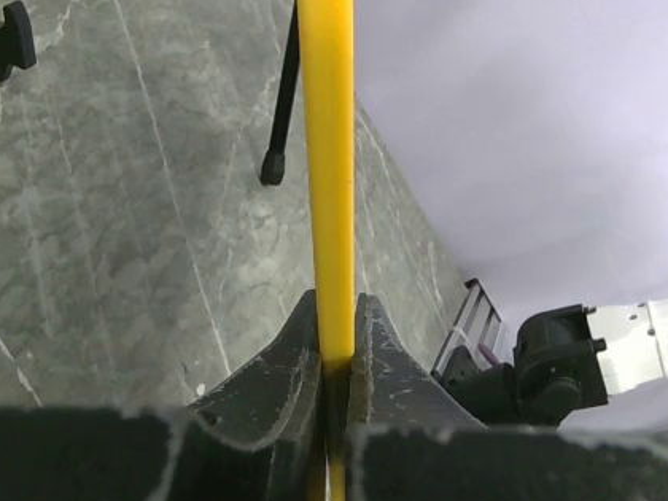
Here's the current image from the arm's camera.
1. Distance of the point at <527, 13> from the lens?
73.1cm.
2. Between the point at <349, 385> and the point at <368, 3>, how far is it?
78.4cm.
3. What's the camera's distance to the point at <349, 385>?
8.9cm.
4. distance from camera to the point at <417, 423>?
7.4cm.
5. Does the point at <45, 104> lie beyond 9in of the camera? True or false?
True.
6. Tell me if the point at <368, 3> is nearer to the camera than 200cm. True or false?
True.
